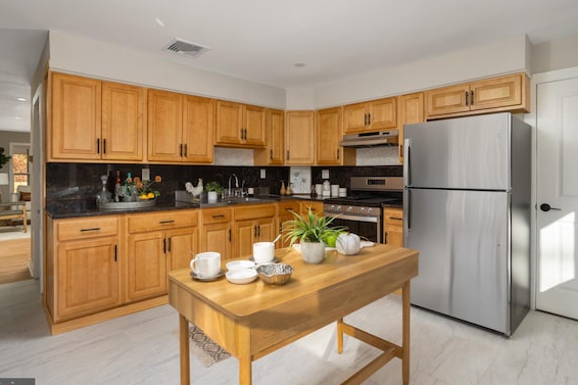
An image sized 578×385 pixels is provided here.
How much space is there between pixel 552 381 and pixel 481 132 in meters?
1.76

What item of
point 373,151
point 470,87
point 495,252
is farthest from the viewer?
point 373,151

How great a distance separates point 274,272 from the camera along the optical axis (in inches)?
59.1

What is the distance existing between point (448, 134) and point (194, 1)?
227 centimetres

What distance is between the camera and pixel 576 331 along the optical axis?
2.79 m

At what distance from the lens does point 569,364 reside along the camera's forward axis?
230cm

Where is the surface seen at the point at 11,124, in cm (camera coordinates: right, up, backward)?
(-646, 160, -788)

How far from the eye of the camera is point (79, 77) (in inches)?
118

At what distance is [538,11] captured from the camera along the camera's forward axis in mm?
2486

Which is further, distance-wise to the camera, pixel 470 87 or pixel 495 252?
pixel 470 87

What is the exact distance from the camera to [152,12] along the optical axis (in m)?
2.52

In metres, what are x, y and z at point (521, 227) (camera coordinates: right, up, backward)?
(1.98, -0.29, -2.87)

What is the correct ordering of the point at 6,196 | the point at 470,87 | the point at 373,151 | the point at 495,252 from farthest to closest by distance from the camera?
the point at 6,196 > the point at 373,151 > the point at 470,87 > the point at 495,252

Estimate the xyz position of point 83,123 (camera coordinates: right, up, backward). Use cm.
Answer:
(-185, 63, -304)

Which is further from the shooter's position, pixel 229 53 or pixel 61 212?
pixel 229 53

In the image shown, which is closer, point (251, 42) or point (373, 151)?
point (251, 42)

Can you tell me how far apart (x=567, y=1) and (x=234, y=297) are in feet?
9.78

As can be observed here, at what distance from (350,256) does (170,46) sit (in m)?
2.60

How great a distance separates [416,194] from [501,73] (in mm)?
1332

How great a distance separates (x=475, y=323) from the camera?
281cm

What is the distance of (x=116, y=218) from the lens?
3.02 meters

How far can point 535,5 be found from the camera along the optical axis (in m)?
2.40

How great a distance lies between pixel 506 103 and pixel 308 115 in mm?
2391
